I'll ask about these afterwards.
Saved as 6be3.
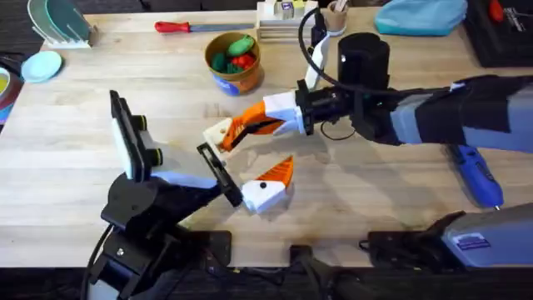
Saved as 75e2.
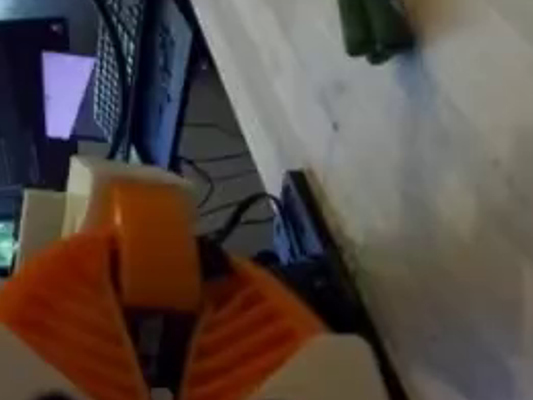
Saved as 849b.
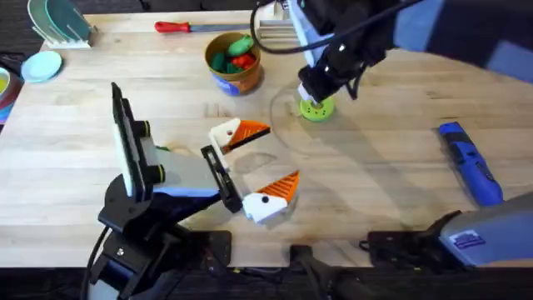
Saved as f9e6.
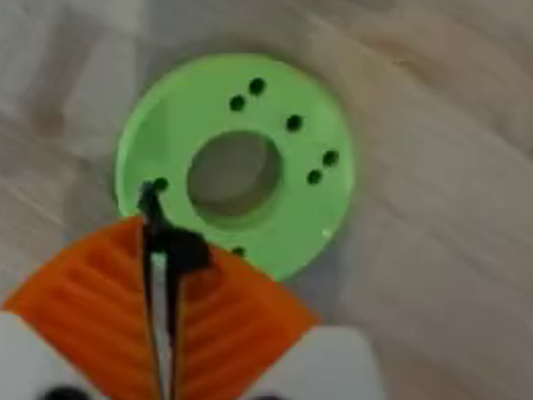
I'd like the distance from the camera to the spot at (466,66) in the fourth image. ~30.2 centimeters
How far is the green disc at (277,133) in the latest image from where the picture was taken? ~27.4 centimeters
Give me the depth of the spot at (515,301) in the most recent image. ~33.9 centimeters
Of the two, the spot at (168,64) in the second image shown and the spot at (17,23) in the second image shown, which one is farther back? The spot at (17,23) in the second image shown
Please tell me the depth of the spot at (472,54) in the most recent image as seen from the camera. ~30.1 centimeters
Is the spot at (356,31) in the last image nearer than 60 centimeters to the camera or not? Yes
